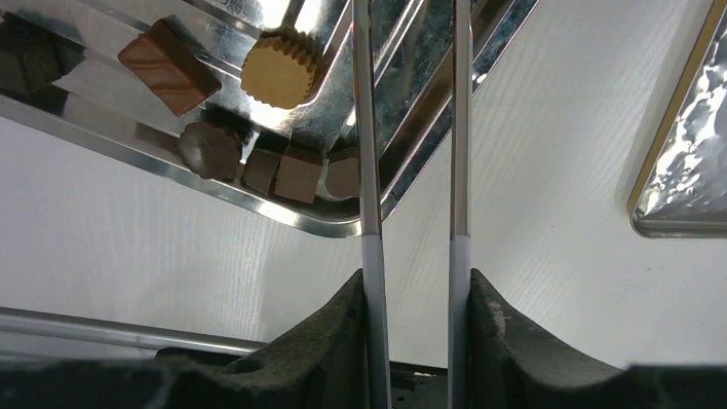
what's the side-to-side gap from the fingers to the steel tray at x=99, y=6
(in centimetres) Close to 13 cm to the left.
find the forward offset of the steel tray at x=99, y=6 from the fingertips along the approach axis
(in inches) The steel tray at x=99, y=6 is 4 in ahead.
